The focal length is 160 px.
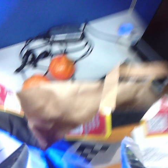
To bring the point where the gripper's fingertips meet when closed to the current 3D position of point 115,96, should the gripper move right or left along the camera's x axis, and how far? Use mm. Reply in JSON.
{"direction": "right", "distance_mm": 45}

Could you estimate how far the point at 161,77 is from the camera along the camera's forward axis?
25.2 cm

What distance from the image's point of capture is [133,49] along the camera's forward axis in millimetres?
541

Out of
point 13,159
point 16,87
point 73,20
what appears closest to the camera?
point 13,159

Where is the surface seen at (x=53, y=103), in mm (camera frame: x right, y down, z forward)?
(-44, 29, 235)

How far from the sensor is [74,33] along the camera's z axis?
0.558 m

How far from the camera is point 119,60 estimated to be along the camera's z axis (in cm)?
55.9

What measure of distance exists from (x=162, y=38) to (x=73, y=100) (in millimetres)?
251

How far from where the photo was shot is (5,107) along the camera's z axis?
0.208 metres

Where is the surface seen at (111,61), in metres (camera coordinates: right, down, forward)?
(0.097, -0.081, 0.556)

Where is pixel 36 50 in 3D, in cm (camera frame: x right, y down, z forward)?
(-16.1, -11.2, 54.7)

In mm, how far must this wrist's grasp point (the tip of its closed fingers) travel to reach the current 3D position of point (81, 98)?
152

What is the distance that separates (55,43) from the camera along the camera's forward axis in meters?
0.554

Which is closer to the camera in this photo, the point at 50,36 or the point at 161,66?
the point at 161,66

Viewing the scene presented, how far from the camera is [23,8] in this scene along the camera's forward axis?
45.6 cm

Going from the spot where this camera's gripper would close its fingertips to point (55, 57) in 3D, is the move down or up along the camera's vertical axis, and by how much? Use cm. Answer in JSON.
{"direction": "up", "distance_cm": 11.3}

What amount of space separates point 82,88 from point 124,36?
0.394 m

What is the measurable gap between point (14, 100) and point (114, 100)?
0.422 ft

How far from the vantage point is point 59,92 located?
241 mm

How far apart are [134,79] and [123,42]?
1.112 ft

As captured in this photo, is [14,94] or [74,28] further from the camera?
[74,28]

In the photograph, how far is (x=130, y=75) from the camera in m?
0.256

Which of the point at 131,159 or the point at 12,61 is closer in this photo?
the point at 131,159

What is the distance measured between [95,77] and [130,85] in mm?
265

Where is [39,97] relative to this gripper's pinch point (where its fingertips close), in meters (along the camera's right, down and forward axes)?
(-0.058, -0.018, 0.131)

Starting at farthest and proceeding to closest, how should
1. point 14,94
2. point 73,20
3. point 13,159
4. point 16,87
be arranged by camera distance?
point 73,20
point 16,87
point 14,94
point 13,159

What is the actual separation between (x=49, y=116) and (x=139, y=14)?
24.36 inches
